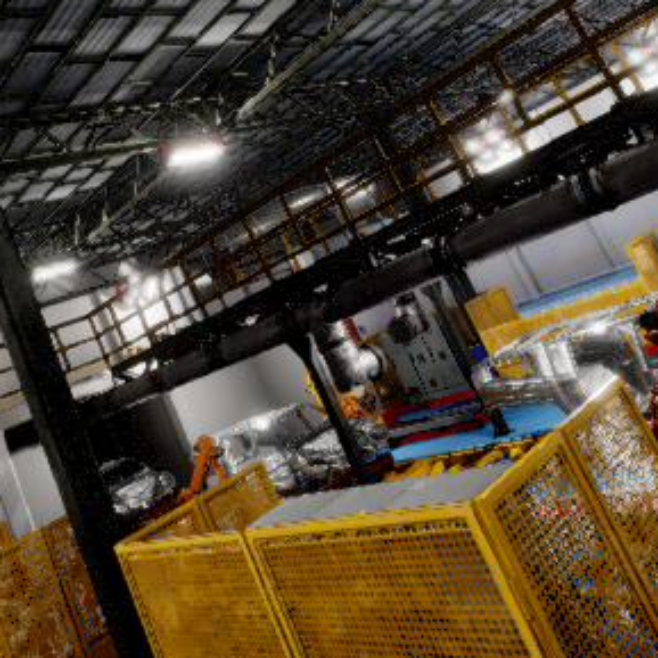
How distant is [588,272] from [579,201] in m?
29.5

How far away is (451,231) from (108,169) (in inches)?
452

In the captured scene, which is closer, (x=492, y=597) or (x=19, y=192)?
(x=492, y=597)

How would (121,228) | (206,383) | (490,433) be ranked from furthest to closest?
1. (121,228)
2. (206,383)
3. (490,433)

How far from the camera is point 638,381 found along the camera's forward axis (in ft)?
40.8

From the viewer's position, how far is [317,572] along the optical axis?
5.40 meters

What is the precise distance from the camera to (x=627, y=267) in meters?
35.3

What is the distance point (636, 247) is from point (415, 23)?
7442 mm

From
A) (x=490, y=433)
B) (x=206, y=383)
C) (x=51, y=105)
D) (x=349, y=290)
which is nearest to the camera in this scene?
(x=349, y=290)

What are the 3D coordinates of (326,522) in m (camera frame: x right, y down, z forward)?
(-0.07, 1.17, 4.98)

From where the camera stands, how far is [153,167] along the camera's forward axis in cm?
2011

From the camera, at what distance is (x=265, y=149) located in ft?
79.5

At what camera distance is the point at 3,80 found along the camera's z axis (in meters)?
11.0

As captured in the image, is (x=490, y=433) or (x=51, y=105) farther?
(x=490, y=433)

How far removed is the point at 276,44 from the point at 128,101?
3.37 m

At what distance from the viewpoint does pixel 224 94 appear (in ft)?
54.9

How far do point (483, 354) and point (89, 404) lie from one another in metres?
9.68

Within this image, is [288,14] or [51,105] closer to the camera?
[51,105]

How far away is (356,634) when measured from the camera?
5166 millimetres

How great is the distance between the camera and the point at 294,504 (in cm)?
600

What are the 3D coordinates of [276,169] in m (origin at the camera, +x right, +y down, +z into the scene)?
(-2.11, -6.28, 27.98)

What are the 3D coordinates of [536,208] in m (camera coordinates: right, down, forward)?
(2.24, -1.44, 8.75)

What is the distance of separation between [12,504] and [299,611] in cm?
1028
